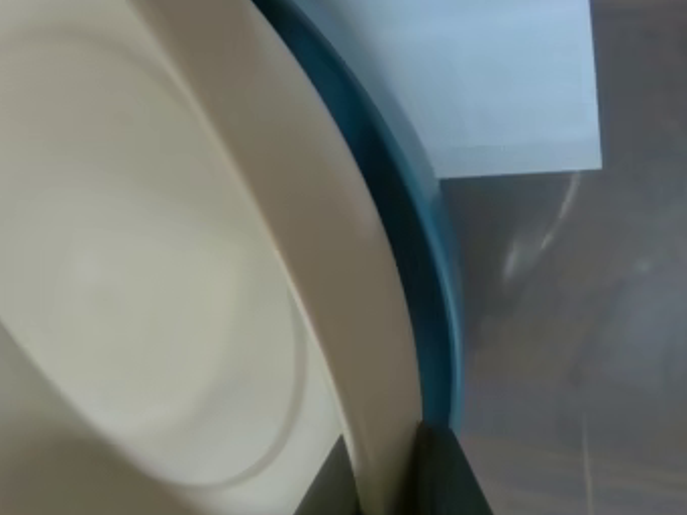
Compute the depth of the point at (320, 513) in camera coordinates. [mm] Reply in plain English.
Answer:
70 millimetres.
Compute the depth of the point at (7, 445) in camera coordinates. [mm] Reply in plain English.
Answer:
199 millimetres.
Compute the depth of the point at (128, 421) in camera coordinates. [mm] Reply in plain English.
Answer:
190 millimetres.
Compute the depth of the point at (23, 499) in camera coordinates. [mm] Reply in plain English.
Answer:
195 millimetres.
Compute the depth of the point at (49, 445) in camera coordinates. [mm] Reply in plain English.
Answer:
198 millimetres.
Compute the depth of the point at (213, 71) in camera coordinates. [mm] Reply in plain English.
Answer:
79 millimetres.
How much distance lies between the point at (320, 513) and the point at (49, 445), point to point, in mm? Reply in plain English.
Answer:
approx 156 millimetres
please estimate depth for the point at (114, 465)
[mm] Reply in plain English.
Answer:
Roughly 193 millimetres.
